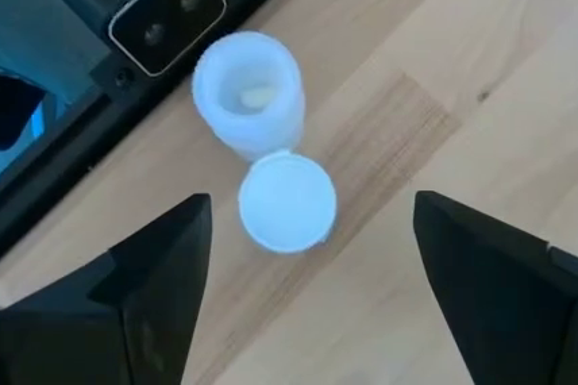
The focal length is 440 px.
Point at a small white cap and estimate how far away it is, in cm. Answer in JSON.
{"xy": [286, 196], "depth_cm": 11.9}
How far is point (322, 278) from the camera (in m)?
0.17
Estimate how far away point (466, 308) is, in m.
0.09
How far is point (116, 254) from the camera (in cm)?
7.2
